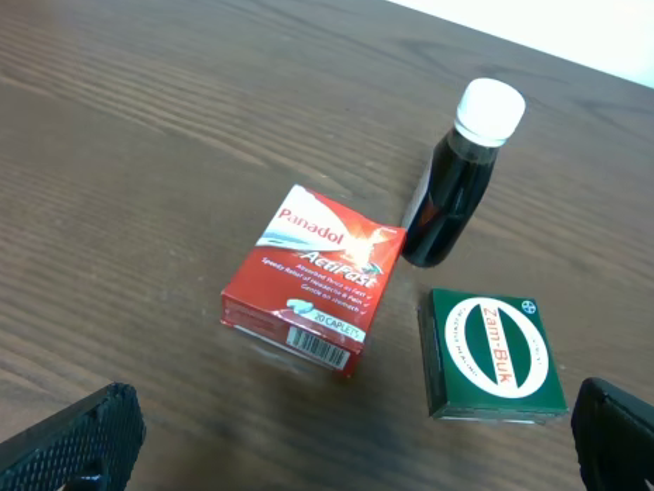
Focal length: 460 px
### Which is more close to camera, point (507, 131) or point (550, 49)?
Point (507, 131) is closest.

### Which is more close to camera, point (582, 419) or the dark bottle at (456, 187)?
Point (582, 419) is closest.

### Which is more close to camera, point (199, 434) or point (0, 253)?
Point (199, 434) is closest.

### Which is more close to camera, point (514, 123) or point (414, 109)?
Point (514, 123) is closest.

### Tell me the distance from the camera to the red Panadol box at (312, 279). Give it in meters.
It's about 0.229 m away.

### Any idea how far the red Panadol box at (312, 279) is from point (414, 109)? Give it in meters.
roughly 0.235 m

